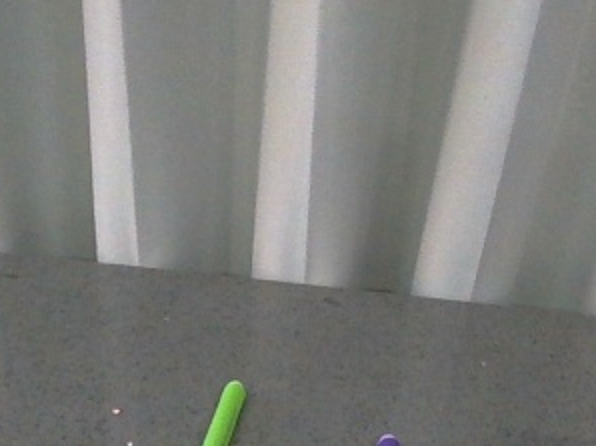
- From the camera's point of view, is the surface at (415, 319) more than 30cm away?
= Yes
